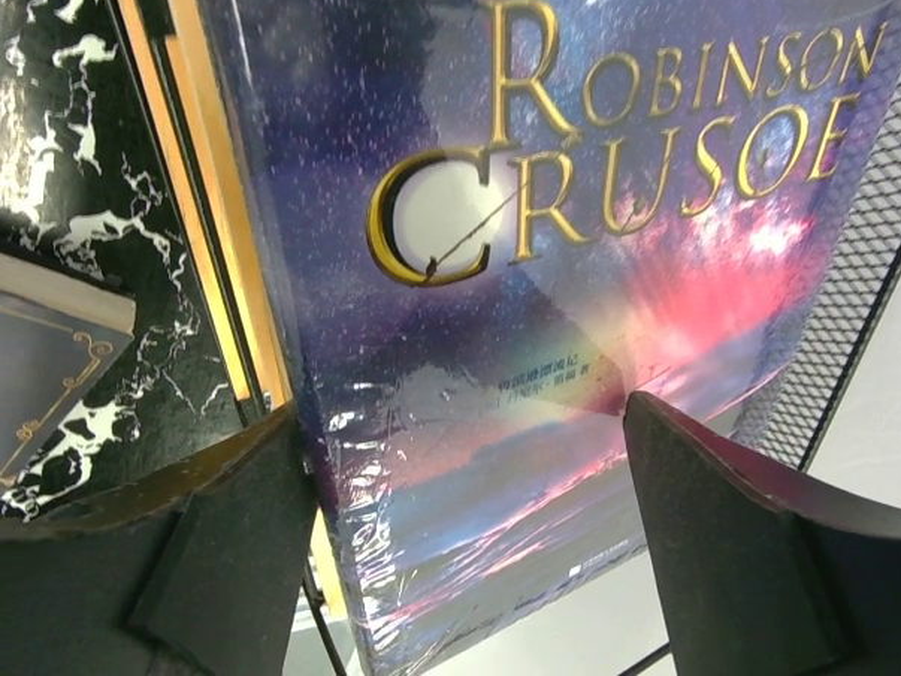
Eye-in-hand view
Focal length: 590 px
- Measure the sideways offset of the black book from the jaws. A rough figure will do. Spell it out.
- left by eighteen centimetres
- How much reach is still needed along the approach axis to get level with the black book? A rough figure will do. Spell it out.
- eight centimetres
